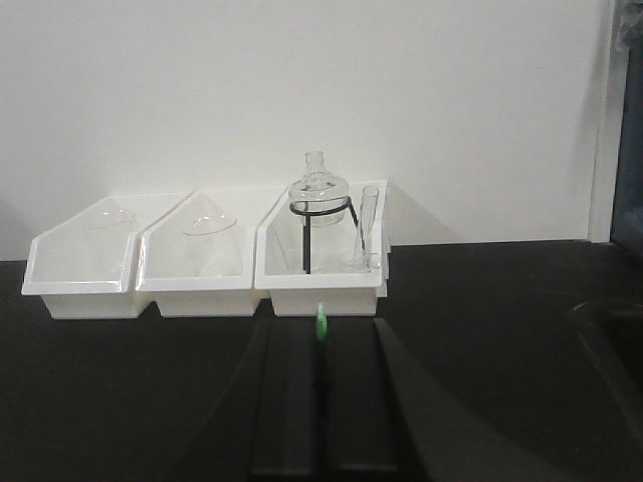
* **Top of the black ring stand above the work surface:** 0.125 m
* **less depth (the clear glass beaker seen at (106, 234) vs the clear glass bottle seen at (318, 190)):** the clear glass bottle
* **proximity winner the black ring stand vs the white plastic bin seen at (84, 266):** the black ring stand
